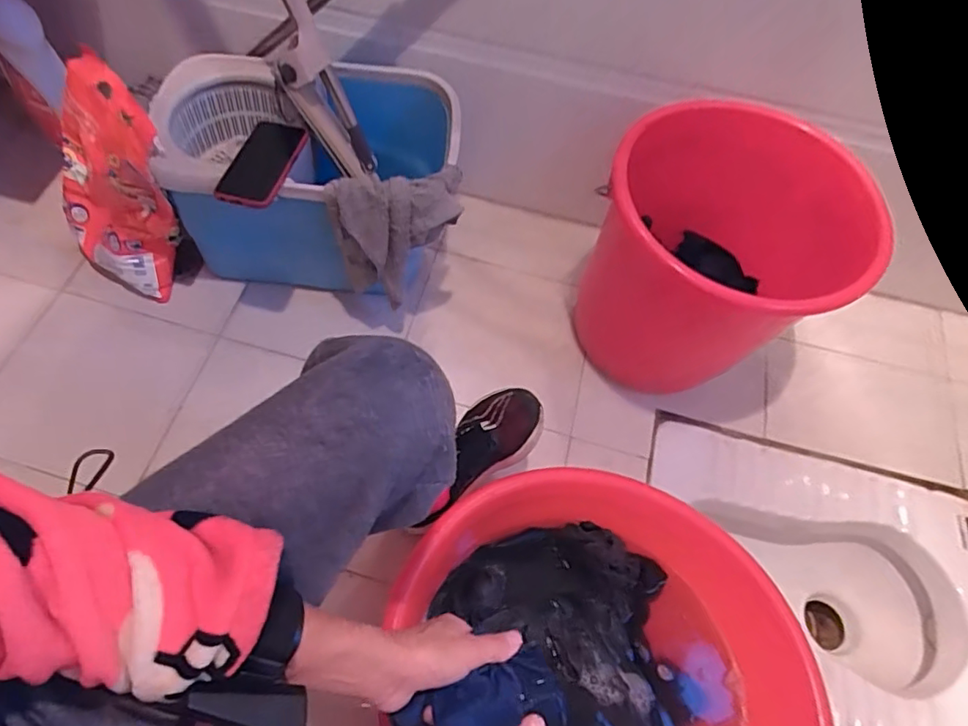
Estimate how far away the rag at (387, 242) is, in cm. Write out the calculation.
Opposite edges: (394, 177), (394, 307)
Real size ≈ 19.2 cm
Size in pixels = 307 - 177 = 130 px
Focal length ≈ 560 px
Distance = focal length × real size / size in pixels = 560 × 19.2 / 130 = 82.7 cm
